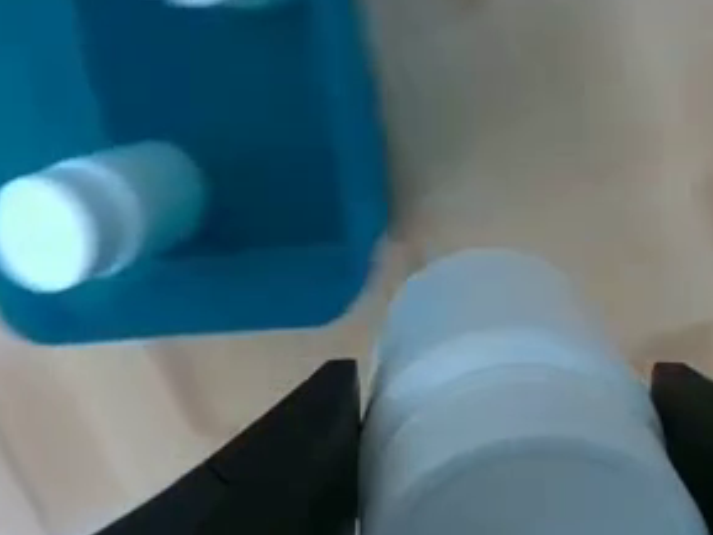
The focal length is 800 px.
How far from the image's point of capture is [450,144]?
280 mm

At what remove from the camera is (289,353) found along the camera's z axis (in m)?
0.320

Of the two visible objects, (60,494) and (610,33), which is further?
(60,494)

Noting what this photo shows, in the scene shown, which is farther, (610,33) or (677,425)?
(610,33)

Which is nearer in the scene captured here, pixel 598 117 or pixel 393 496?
pixel 393 496

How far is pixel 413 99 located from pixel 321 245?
0.063 m

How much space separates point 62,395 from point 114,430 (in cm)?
2.7

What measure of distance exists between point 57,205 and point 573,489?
202mm

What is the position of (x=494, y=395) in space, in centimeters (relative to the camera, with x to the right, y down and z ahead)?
(1.4, 1.3, 8.0)

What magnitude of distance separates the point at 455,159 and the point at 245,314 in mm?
93

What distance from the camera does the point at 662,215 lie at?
26.7 cm

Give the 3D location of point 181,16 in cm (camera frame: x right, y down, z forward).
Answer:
(-6.2, -9.0, 29.2)

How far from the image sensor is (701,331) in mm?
274

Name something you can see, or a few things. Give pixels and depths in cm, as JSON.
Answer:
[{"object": "white pill bottle", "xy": [529, 486], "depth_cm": 7.3}]

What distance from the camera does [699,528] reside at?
7.5cm

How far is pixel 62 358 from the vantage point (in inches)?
13.71

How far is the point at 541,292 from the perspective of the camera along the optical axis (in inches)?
4.39

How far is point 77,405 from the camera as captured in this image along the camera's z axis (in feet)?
1.158
